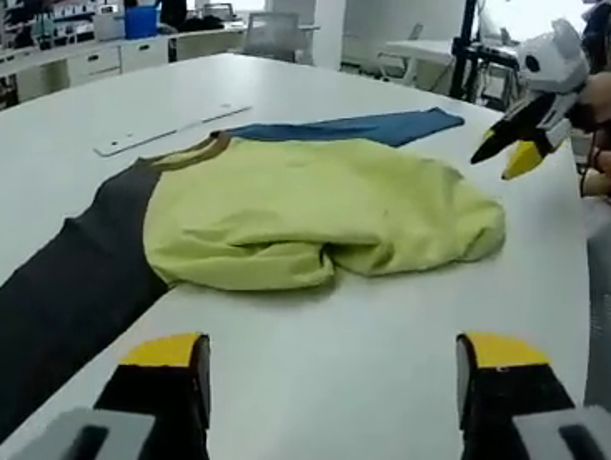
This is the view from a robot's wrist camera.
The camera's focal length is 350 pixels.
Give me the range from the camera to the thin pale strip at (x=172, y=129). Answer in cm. 51.1
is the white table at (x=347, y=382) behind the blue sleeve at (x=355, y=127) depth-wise Nope
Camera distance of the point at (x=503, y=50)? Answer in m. 0.764
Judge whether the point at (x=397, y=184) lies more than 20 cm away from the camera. Yep
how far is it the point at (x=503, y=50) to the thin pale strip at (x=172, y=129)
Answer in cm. 86.6
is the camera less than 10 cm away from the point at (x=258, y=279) Nope
